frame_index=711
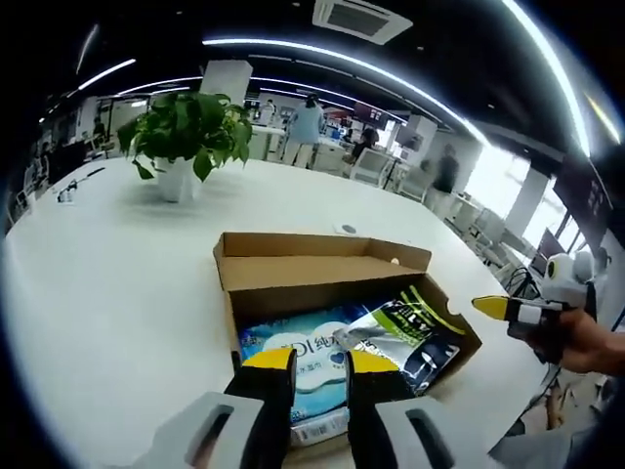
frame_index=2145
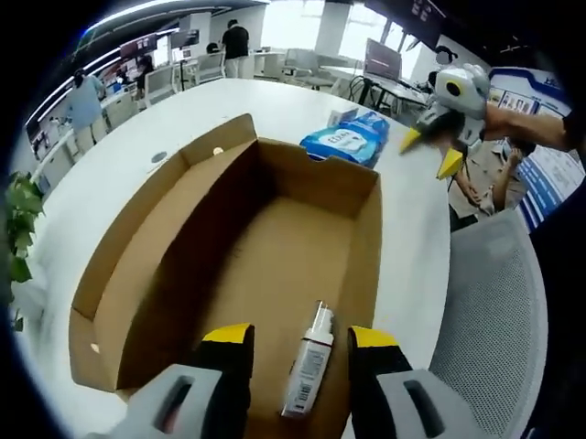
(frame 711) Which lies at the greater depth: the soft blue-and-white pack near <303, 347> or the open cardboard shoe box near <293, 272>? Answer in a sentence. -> Comparing the open cardboard shoe box near <293, 272> and the soft blue-and-white pack near <303, 347>, the more distant object is the open cardboard shoe box.
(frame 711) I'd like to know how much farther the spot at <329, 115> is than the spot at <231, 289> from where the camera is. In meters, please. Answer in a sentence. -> The distance from the camera to the spot at <329, 115> exceeds that to the spot at <231, 289> by 4.944 m.
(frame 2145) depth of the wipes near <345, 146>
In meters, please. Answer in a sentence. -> From where the picture was taken, the wipes near <345, 146> is about 0.309 m away.
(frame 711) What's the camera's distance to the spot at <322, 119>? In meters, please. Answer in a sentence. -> The camera sees the spot at <322, 119> at a depth of 2.229 m.
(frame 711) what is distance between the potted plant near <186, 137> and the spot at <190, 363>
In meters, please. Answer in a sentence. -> A string stretched from the potted plant near <186, 137> to the spot at <190, 363> would measure 0.409 m.
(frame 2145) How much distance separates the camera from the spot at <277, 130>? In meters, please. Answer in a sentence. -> The spot at <277, 130> sits 0.390 m from the camera.
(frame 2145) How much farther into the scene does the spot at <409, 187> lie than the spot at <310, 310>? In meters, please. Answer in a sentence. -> The spot at <409, 187> sits deeper in the scene than the spot at <310, 310>, by 0.150 m.
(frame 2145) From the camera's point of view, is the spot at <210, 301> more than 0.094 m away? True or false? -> True
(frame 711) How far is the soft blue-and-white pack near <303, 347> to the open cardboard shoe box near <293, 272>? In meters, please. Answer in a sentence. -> The estimated distance from the open cardboard shoe box near <293, 272> to the soft blue-and-white pack near <303, 347> is 0.095 m.
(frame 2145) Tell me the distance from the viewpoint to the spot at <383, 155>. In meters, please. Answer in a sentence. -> Relative to the camera, the spot at <383, 155> sits at a depth of 0.394 m.
